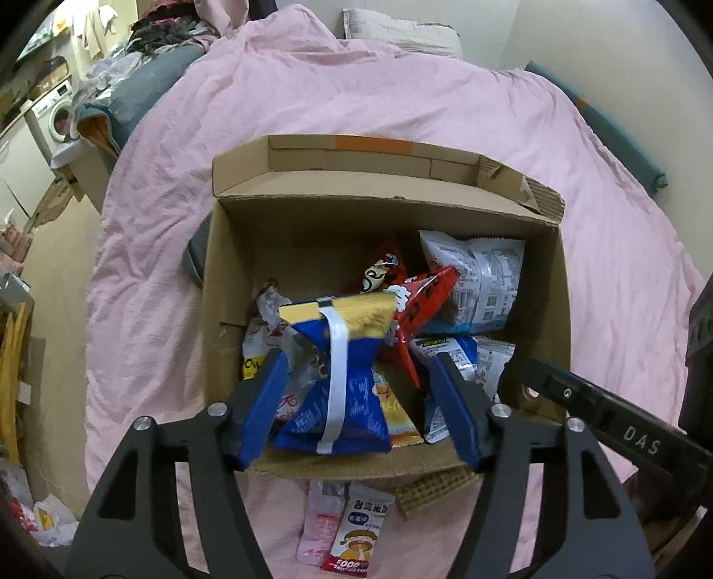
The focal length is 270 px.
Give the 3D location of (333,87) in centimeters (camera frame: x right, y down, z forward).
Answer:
(-6.4, -50.9, 57.2)

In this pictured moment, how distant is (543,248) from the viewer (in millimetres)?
213

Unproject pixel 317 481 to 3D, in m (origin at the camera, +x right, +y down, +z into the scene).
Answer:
(-0.036, 0.173, 0.197)

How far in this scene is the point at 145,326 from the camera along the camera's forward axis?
24.3 cm

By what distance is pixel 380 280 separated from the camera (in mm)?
207

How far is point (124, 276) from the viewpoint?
26.5 cm

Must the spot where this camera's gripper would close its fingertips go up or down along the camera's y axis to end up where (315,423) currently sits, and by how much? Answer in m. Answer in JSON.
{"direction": "down", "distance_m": 0.048}

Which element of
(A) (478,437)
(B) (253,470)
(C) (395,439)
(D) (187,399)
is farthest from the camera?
(D) (187,399)

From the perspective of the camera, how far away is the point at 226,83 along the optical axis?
401 millimetres

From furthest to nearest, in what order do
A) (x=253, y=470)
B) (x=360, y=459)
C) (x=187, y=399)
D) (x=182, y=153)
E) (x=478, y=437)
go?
(x=182, y=153)
(x=187, y=399)
(x=360, y=459)
(x=253, y=470)
(x=478, y=437)

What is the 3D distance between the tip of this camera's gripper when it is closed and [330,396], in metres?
0.033

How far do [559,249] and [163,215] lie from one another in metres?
0.466

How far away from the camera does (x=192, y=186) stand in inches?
13.22

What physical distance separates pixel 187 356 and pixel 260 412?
8.50 inches

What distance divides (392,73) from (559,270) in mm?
754

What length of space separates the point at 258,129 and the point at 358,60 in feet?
1.793

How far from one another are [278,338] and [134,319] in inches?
8.56

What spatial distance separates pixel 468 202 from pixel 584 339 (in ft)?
0.942

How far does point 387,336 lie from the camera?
184 millimetres

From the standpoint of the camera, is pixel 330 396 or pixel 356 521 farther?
pixel 356 521

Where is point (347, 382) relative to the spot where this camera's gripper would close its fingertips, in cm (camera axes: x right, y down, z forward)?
(-0.6, 2.3, 2.6)

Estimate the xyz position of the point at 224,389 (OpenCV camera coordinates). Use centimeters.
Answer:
(-9.3, 7.2, 16.7)

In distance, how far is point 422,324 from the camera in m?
0.202

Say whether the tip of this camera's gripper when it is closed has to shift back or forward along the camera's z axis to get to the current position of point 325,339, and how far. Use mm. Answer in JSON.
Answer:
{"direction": "forward", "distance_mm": 24}

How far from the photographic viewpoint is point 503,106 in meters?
0.624

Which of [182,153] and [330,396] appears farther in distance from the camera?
[182,153]

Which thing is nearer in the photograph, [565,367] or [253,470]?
[253,470]
